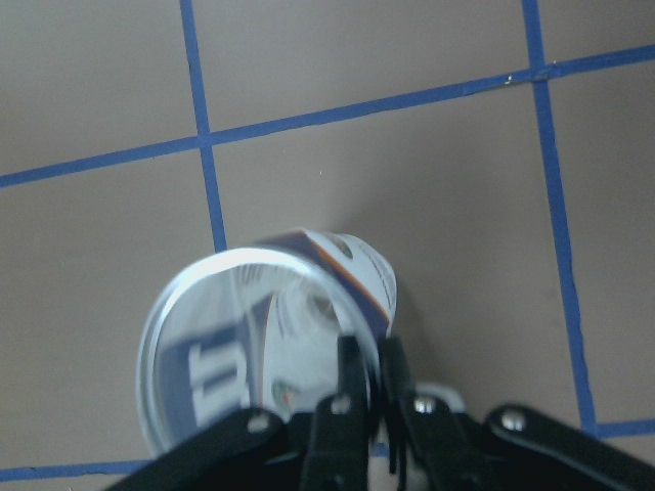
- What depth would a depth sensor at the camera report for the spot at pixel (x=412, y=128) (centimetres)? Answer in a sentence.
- The distance from the camera to the spot at pixel (x=412, y=128) is 33.5 centimetres.
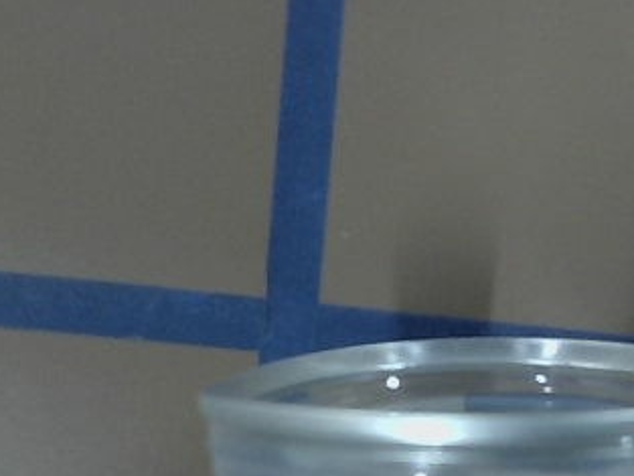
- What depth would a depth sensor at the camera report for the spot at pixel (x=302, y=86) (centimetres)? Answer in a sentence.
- The distance from the camera to the spot at pixel (x=302, y=86) is 17.3 centimetres.
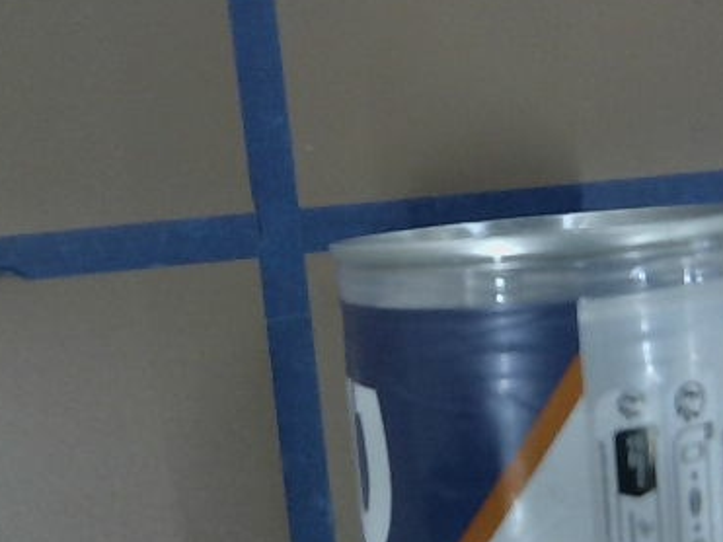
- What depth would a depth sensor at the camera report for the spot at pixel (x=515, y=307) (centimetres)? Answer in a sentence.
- The distance from the camera to the spot at pixel (x=515, y=307) is 13.6 centimetres.
